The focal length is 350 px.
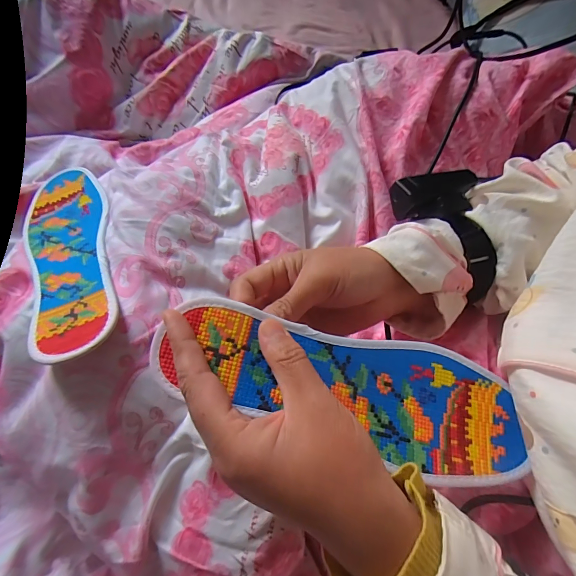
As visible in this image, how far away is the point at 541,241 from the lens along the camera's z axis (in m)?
0.281

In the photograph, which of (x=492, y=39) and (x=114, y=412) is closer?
(x=114, y=412)

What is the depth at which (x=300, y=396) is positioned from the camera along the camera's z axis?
0.558 feet

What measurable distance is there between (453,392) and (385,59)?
40.1cm

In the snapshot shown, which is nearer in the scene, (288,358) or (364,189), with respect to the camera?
(288,358)

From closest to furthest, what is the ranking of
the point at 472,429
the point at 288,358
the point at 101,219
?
the point at 288,358, the point at 472,429, the point at 101,219

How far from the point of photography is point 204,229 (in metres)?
0.338

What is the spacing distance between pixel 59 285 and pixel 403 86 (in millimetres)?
409

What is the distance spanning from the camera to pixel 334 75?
16.24 inches

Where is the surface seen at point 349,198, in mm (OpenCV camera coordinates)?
(65, -95, 367)

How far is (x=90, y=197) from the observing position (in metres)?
0.350

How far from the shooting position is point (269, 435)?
0.528ft

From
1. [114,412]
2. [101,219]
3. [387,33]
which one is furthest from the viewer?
[387,33]

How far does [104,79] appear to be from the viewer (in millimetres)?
541

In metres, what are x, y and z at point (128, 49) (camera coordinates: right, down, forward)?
(-0.259, -0.386, 0.558)

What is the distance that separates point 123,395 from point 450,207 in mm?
292

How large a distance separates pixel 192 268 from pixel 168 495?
0.176m

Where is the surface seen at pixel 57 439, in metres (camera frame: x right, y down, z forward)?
(-0.160, 0.105, 0.239)

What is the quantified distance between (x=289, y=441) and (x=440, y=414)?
0.112 metres

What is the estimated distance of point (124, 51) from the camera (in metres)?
0.556

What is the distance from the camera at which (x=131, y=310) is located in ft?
0.867

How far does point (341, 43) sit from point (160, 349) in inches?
31.11

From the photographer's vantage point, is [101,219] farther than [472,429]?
Yes
